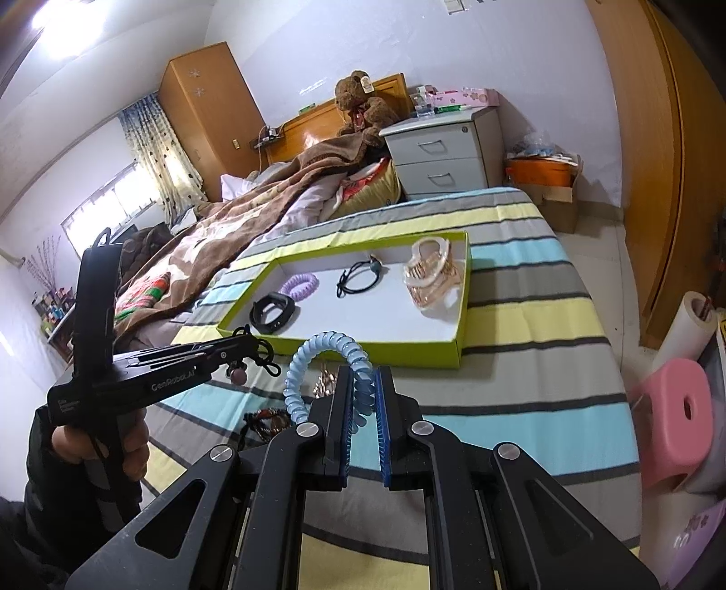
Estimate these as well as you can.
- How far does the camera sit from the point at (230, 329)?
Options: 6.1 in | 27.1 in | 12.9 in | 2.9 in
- 12.9 in
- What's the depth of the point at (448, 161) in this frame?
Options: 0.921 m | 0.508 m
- 0.921 m
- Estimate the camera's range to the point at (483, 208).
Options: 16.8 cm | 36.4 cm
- 36.4 cm
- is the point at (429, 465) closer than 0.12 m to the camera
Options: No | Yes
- Yes
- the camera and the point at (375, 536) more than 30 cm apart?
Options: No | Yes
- No
